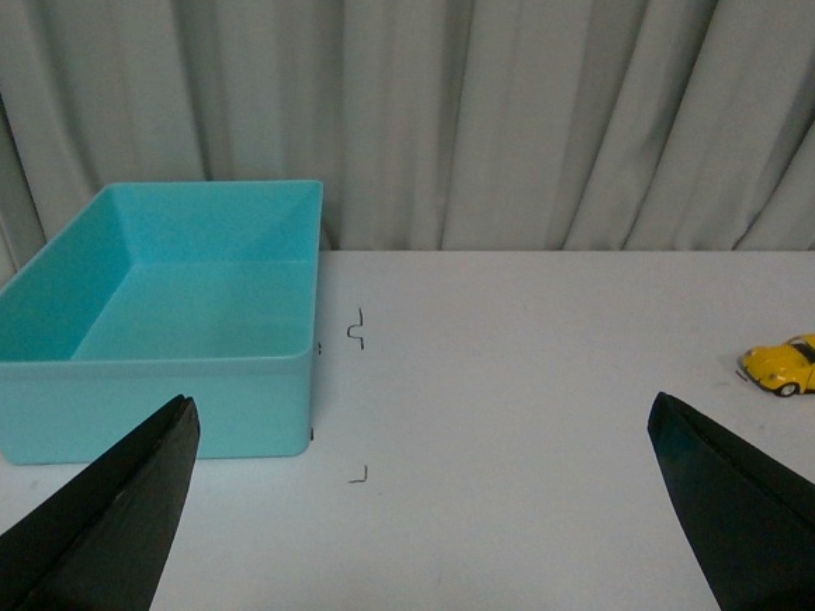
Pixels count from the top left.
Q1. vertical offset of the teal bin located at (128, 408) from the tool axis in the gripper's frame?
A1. 19.6 centimetres down.

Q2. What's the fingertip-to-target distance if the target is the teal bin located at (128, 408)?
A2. Roughly 33.4 centimetres.

